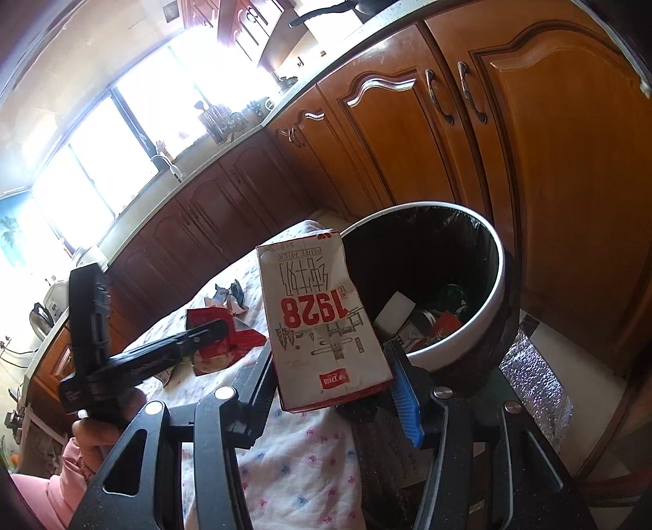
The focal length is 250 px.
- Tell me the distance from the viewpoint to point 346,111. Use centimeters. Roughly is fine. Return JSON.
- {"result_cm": 59}
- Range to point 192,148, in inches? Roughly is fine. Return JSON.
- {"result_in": 60}
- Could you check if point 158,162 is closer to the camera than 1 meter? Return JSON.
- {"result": false}
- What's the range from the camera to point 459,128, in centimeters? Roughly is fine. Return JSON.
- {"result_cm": 34}
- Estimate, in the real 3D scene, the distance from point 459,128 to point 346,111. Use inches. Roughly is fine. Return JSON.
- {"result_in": 14}
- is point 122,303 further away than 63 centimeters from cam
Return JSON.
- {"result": true}
